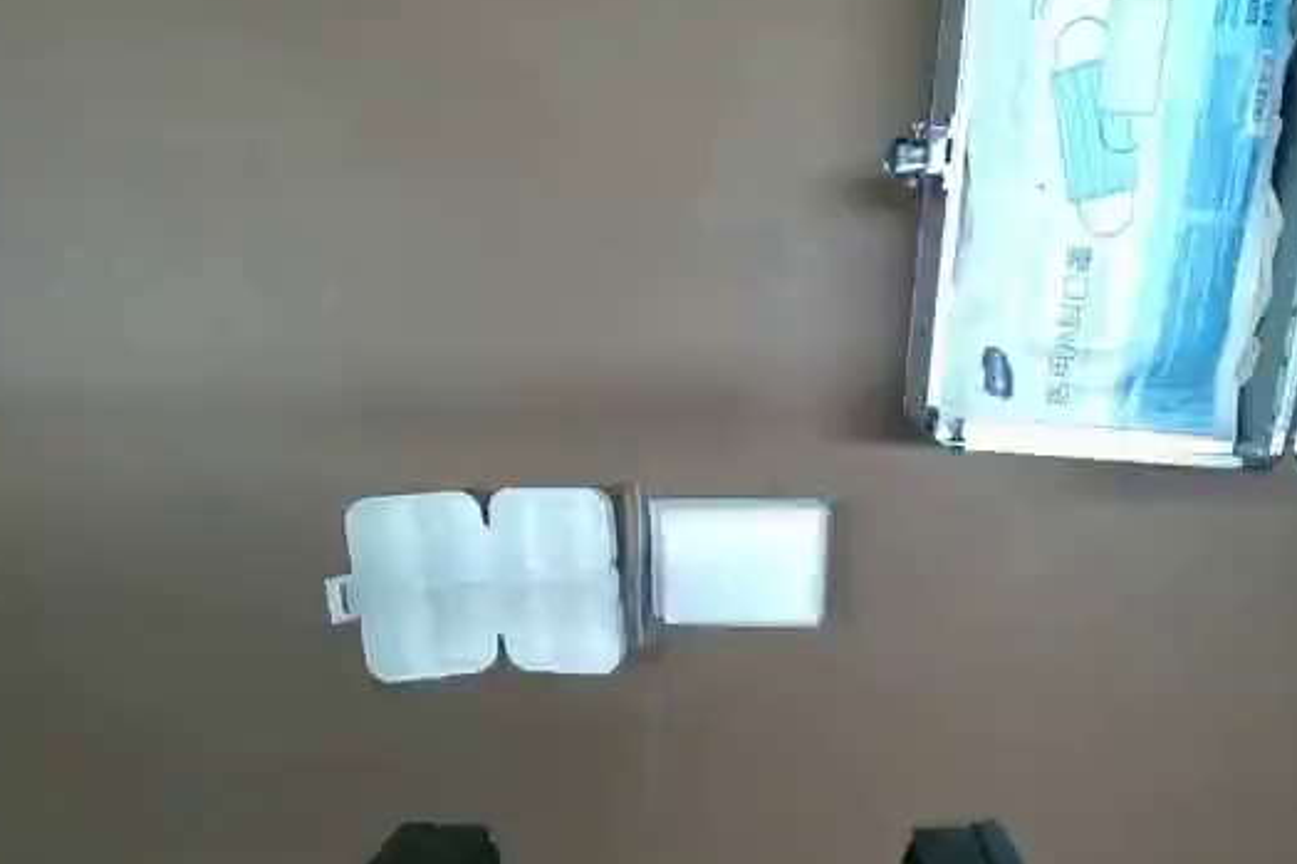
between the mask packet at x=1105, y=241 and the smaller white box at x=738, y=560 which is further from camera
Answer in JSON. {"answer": "smaller white box"}
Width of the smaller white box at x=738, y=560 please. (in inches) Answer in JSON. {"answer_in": 3.8}
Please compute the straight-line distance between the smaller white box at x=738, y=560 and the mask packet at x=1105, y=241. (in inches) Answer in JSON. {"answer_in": 9.8}
